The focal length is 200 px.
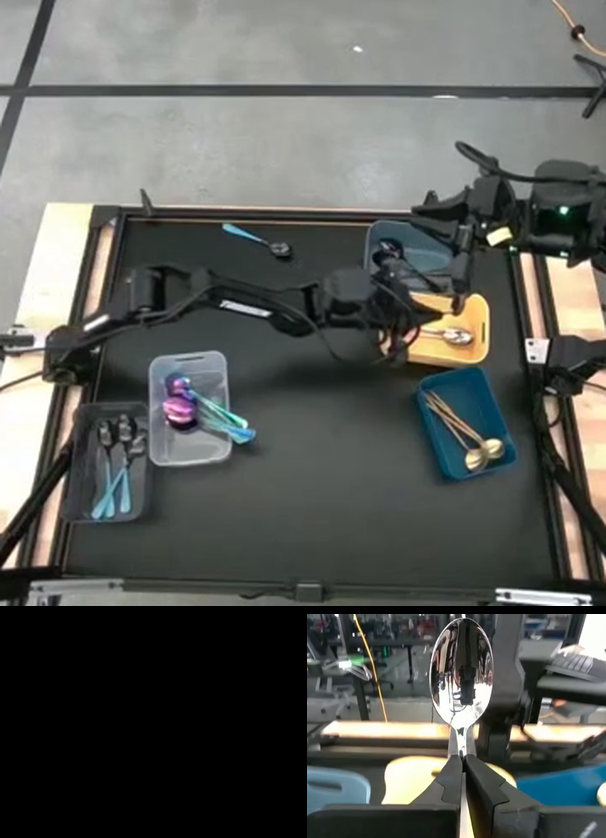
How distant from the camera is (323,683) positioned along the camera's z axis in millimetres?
2270

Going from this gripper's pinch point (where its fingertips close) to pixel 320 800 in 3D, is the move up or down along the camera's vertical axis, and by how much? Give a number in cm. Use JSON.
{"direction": "down", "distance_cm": 7.1}

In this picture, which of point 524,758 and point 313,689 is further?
point 313,689

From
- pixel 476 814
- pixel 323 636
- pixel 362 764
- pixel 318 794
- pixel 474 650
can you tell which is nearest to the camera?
pixel 476 814

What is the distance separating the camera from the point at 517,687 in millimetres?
290

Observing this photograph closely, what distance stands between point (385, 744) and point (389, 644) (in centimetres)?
296.0

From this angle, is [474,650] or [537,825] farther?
[474,650]

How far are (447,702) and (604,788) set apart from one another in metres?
0.267

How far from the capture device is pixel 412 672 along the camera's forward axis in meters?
3.197

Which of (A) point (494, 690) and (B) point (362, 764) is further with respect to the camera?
(B) point (362, 764)

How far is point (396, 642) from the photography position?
2.940m

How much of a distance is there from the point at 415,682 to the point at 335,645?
1279mm

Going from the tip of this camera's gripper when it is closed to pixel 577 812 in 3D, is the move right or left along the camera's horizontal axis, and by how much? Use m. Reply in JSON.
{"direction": "right", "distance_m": 0.018}

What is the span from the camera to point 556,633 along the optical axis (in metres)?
3.007

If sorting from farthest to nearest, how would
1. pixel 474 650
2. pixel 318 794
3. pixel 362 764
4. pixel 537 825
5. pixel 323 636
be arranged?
pixel 323 636
pixel 362 764
pixel 318 794
pixel 474 650
pixel 537 825

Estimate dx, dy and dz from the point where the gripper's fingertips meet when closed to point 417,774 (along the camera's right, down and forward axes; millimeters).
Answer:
(-51, 40, 135)

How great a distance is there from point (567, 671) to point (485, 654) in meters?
0.669

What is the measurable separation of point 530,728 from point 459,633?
44.1 cm

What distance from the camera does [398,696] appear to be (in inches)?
121.92

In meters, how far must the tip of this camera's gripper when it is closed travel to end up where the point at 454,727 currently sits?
0.020

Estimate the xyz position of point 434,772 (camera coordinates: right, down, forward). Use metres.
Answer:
(-0.028, 0.057, 0.248)

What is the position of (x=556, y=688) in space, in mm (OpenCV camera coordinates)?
(304, -115, 637)

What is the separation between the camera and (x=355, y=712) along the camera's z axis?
251.8 cm

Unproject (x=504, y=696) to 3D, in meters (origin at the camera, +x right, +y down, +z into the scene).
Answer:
(0.067, -0.043, 0.293)

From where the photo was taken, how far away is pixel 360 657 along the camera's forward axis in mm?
1923

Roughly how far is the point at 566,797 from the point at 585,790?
0.086ft

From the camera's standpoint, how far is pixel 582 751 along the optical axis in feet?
1.125
